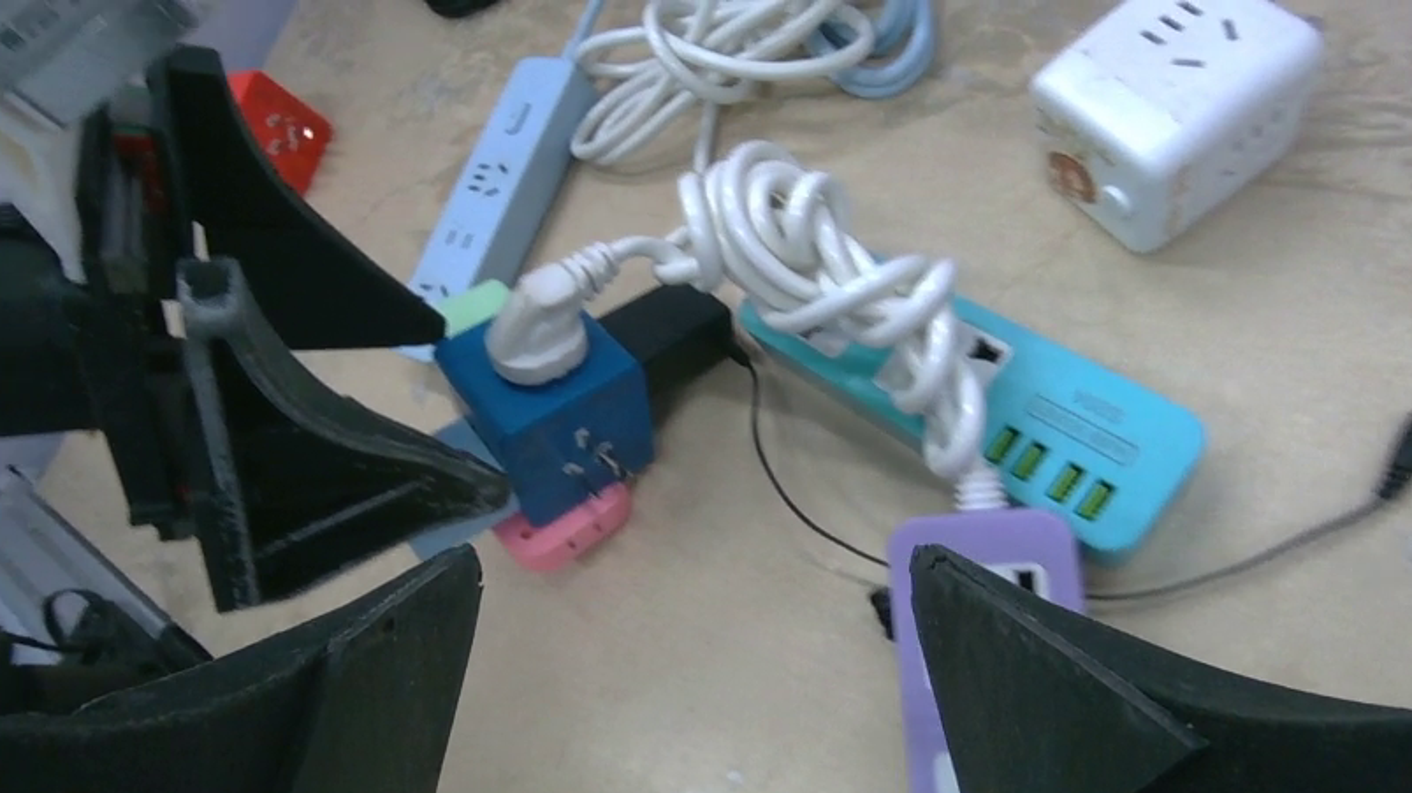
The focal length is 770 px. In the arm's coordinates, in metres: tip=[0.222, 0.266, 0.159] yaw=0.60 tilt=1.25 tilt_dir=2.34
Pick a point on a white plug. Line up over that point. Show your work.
White plug: pixel (1170, 97)
Where the gripper would land: (887, 648)
Gap right in the picture: about 0.115 m
Gap up in the picture: about 0.141 m
Picture right, in the arm's axes = (cos(yaw), sin(yaw)) = (cos(0.60), sin(0.60)) = (0.825, 0.565)
Picture up, in the arm's axes = (-sin(yaw), cos(yaw)) = (-0.565, 0.825)
Move = gap right * picture right + gap up * picture up = 0.115 * (0.825, 0.565) + 0.141 * (-0.565, 0.825) = (0.015, 0.181) m
Goal = tip + move = (0.222, 0.266) + (0.015, 0.181) = (0.237, 0.447) m
Distance to move = sqrt(0.015^2 + 0.181^2) = 0.182 m
Lined up already (within 0.02 m)? 0.182 >= 0.02, so no
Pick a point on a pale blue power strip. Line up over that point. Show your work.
Pale blue power strip: pixel (1092, 440)
Where the gripper would land: (887, 648)
Gap right in the picture: about 0.076 m
Gap up in the picture: about 0.052 m
Picture right, in the arm's axes = (cos(yaw), sin(yaw)) = (cos(0.60), sin(0.60)) = (0.825, 0.565)
Picture up, in the arm's axes = (-sin(yaw), cos(yaw)) = (-0.565, 0.825)
Move = gap right * picture right + gap up * picture up = 0.076 * (0.825, 0.565) + 0.052 * (-0.565, 0.825) = (0.033, 0.086) m
Goal = tip + move = (0.222, 0.266) + (0.033, 0.086) = (0.255, 0.352) m
Distance to move = sqrt(0.033^2 + 0.086^2) = 0.092 m
Lined up already (within 0.02 m)? 0.092 >= 0.02, so no
